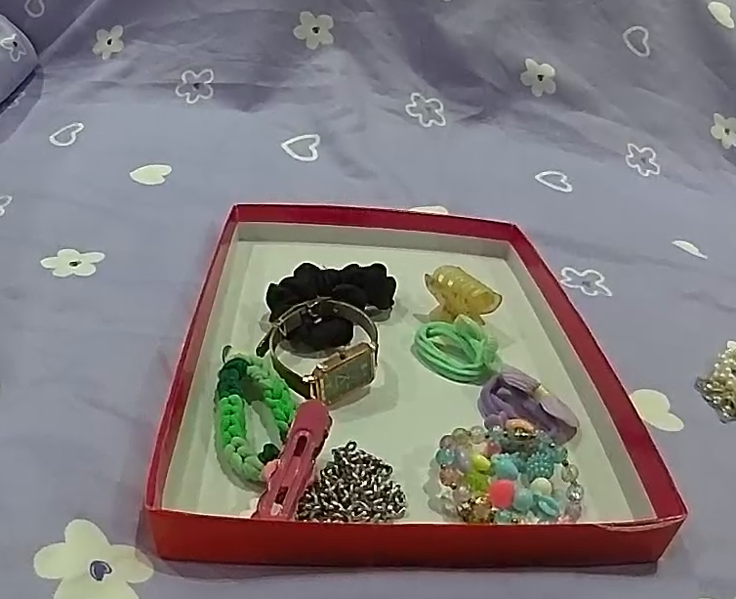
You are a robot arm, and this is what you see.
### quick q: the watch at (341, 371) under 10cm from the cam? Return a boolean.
False

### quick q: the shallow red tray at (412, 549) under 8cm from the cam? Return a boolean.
False

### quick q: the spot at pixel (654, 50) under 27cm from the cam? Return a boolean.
False

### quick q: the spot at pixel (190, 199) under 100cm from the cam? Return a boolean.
True

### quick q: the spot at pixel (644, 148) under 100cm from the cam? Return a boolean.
True

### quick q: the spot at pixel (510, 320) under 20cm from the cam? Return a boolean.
False

